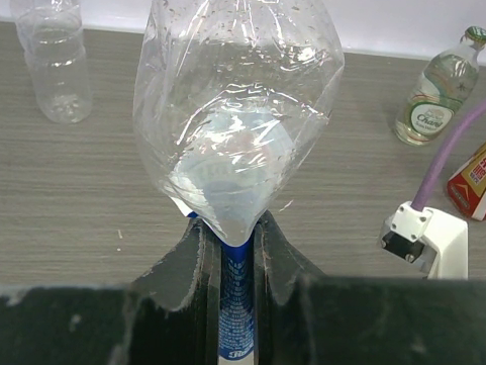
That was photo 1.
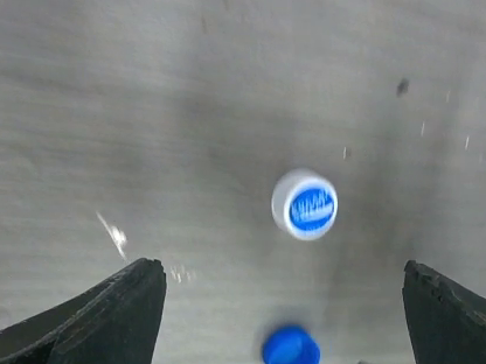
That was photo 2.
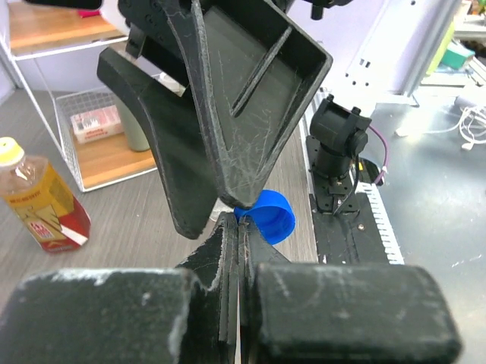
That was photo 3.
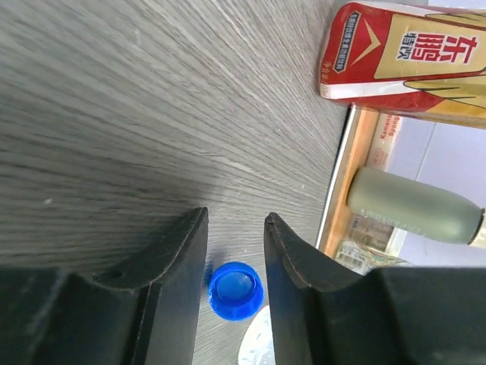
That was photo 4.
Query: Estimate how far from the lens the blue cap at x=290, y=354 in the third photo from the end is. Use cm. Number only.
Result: 24.6
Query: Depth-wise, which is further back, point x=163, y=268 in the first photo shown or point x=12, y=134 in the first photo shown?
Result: point x=12, y=134 in the first photo shown
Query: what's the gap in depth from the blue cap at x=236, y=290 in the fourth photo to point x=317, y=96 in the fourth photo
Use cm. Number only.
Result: 6.1
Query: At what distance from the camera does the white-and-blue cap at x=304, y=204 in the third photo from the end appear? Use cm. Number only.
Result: 21.7
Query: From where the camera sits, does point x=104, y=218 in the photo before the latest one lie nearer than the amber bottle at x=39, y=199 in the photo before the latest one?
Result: no
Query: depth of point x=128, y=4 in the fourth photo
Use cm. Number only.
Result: 8.7
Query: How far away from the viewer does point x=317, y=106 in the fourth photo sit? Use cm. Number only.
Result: 24.7
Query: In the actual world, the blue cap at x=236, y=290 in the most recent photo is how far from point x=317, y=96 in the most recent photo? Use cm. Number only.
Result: 15.1
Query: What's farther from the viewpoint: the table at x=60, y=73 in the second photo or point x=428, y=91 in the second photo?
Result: point x=428, y=91 in the second photo
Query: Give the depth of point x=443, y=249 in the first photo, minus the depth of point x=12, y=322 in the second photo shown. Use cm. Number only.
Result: 4.0
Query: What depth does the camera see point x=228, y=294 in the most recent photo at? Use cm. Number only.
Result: 17.9
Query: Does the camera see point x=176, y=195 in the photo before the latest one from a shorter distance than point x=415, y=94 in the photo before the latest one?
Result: yes
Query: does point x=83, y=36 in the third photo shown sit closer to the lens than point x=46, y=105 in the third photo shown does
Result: yes
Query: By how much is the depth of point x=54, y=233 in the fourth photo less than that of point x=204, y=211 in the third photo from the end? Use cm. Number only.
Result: 12.8
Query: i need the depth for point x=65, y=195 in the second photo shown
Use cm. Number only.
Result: 19.8
